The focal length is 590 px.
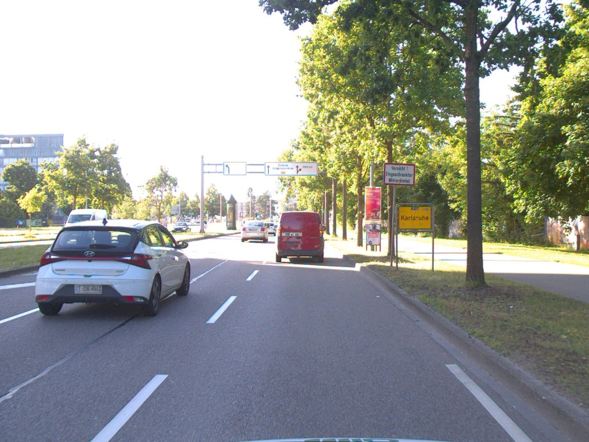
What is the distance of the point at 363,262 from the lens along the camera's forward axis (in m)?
18.9

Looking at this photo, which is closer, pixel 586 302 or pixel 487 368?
pixel 487 368

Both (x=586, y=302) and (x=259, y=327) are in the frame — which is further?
(x=586, y=302)

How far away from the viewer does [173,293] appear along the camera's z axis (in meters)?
11.0

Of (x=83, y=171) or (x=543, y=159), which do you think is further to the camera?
(x=83, y=171)

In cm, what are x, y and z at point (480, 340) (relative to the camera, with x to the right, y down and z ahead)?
(213, 130, 674)

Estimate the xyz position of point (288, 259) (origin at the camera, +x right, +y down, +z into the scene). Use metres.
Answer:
(-0.21, 1.40, 23.01)

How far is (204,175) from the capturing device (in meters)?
56.0

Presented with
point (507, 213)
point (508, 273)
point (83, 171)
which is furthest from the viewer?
point (83, 171)

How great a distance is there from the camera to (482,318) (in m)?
8.07

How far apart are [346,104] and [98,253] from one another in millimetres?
13195

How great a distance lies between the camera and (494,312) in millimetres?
8641

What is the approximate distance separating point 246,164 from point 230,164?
1456 millimetres

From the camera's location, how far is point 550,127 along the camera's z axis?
22.8 metres

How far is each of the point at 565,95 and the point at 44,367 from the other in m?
20.0

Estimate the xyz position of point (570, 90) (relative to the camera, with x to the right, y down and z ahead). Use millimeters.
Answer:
(9935, -4467, 20991)

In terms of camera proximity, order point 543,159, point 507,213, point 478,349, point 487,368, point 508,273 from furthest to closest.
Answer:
point 507,213 → point 543,159 → point 508,273 → point 478,349 → point 487,368

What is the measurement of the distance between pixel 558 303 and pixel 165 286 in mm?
6503

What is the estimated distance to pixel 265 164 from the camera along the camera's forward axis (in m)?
55.8

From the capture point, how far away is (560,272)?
14338 mm

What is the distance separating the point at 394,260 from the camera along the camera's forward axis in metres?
19.2

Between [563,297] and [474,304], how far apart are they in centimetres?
206

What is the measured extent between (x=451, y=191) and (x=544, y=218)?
429 inches
